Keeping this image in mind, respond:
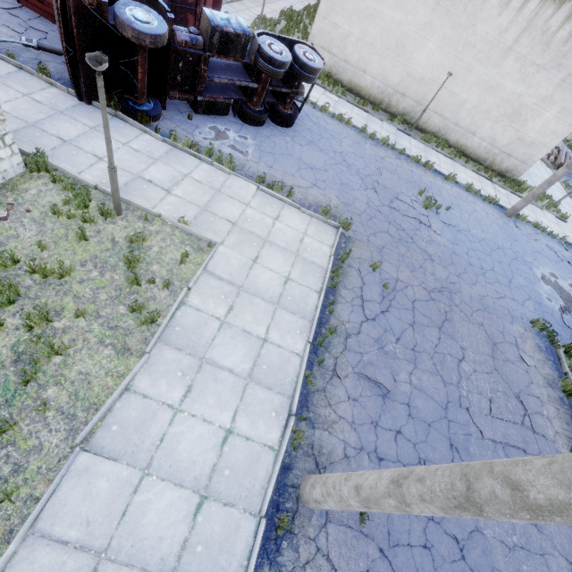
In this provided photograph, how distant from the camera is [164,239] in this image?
711cm

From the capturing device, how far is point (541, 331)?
418 inches

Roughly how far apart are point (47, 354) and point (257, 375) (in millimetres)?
3686

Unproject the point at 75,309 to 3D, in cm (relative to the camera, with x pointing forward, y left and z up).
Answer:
(550, 405, -46)

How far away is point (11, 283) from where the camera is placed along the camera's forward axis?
5.13 meters

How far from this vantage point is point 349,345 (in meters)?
7.21

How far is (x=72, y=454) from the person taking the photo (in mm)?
4234

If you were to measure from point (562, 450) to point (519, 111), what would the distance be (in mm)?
18460

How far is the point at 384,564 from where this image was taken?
4934 mm

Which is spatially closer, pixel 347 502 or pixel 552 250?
pixel 347 502

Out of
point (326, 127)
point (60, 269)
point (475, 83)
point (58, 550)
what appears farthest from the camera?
point (475, 83)

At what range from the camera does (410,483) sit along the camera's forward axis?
2865mm

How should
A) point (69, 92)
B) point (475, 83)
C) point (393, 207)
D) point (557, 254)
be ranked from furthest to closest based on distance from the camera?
point (475, 83) → point (557, 254) → point (393, 207) → point (69, 92)

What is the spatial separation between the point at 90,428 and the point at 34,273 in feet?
10.7

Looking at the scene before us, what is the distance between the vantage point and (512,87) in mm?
16219

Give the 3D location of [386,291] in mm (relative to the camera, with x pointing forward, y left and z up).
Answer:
(8883, -3123, -180)

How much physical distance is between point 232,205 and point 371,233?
16.6 feet

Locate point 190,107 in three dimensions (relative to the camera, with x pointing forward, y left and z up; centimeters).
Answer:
(1093, 364, 681)

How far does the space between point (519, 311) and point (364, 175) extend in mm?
8234

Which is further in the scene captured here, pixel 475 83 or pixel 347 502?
pixel 475 83

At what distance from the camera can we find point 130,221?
7.07 m

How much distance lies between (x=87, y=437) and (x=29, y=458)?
0.69 metres

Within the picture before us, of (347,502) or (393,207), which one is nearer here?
(347,502)
